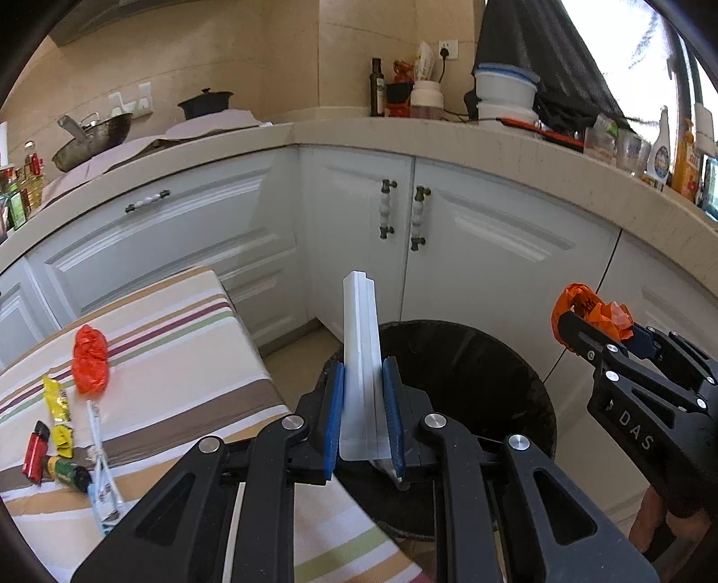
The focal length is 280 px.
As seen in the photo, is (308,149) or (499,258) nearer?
(499,258)

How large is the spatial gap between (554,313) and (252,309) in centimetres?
83.1

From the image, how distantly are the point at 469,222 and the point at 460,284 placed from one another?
0.369 ft

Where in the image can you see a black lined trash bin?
(476,341)

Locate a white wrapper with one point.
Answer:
[101,462]

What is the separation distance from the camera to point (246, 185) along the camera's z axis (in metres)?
0.617

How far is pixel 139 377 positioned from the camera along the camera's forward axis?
0.615 feet

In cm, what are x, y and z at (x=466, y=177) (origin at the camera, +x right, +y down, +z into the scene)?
(15.3, -18.3, 35.7)

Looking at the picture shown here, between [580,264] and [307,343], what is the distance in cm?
92.8

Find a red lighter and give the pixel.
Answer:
(36, 449)

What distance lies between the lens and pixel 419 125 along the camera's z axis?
34.3cm

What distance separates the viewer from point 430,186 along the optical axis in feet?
1.372

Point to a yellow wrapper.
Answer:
(59, 404)

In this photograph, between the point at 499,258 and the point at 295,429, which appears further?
the point at 499,258

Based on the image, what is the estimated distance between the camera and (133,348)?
0.215 m

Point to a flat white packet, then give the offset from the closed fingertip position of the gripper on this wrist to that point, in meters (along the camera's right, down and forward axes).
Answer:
[359,323], offset (-0.002, -0.024, 0.002)

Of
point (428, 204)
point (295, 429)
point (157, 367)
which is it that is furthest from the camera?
point (428, 204)

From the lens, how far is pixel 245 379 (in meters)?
0.199

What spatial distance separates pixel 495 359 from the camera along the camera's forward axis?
1.074 ft

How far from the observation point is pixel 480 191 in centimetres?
35.2

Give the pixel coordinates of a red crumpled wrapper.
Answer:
(90,359)

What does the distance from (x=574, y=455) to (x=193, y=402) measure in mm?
604

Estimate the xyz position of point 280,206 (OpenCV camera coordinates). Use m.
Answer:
(-0.231, -0.267, 0.714)
